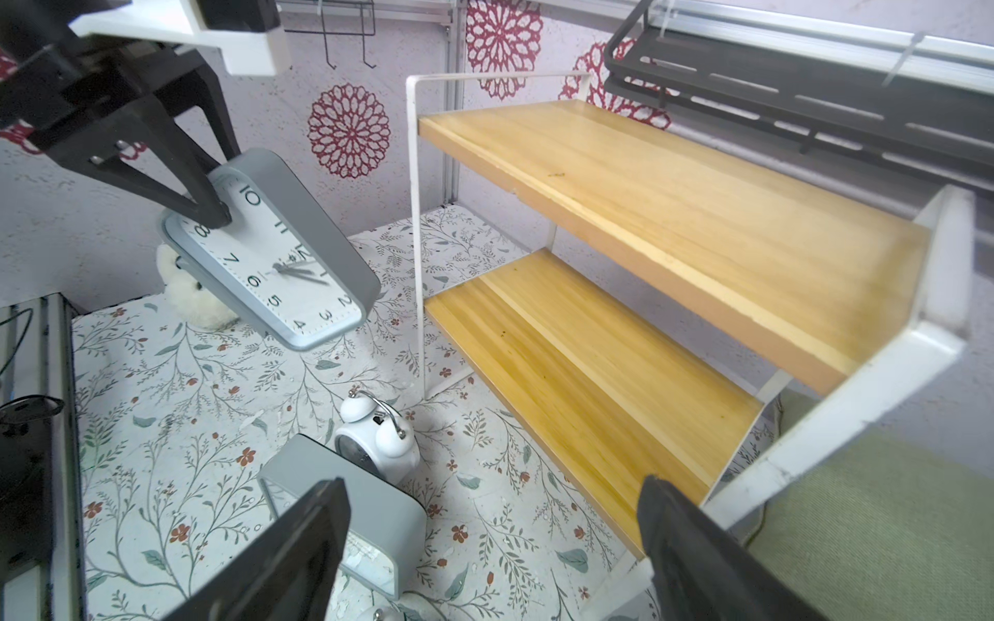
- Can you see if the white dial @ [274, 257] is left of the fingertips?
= Yes.
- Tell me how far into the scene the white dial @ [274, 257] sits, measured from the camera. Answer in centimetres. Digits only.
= 26.7
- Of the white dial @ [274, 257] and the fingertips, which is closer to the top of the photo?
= The white dial @ [274, 257].
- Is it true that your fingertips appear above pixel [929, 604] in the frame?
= Yes.
